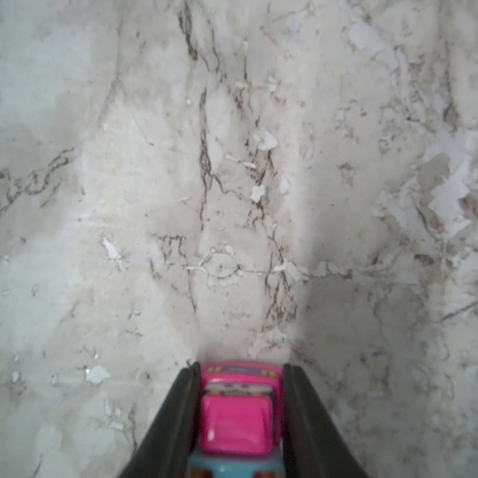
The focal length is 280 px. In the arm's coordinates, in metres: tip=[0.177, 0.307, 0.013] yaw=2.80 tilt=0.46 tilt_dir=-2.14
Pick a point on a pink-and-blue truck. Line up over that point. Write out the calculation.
Pink-and-blue truck: at (236, 411)
Where the gripper would land: (235, 386)
Error right in the image ~ -0.002 m
Error up in the image ~ 0.006 m, ignoring height (the point only appears below the landing spot because of the viewpoint)
Image right, in the arm's axes = (cos(yaw), sin(yaw)) = (cos(2.80), sin(2.80)) = (-0.942, 0.335)
Image up, in the arm's axes = (-sin(yaw), cos(yaw)) = (-0.335, -0.942)
Move = error right * image right + error up * image up = -0.002 * (-0.942, 0.335) + 0.006 * (-0.335, -0.942) = (0.000, -0.006) m
Goal = tip + move = (0.177, 0.307) + (0.000, -0.006) = (0.177, 0.301) m
Distance to move = sqrt(0.000**2 + (-0.006)**2) = 0.006 m
Already lined up (within 0.02 m)? 0.006 < 0.02, so yes
